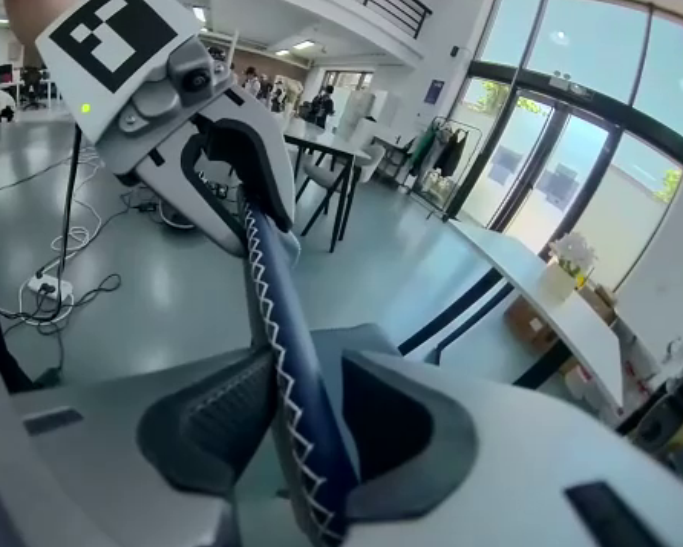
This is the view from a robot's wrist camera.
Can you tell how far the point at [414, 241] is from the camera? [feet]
about 8.6ft
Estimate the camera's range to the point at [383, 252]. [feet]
about 7.0ft
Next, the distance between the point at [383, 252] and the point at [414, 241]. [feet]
about 2.2ft
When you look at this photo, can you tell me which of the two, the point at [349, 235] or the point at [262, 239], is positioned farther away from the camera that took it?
the point at [349, 235]
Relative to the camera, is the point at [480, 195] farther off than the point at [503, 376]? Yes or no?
yes
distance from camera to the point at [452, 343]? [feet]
about 5.1ft
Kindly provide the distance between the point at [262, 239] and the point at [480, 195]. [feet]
about 13.6ft
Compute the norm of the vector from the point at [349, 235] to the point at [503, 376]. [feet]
about 5.5ft
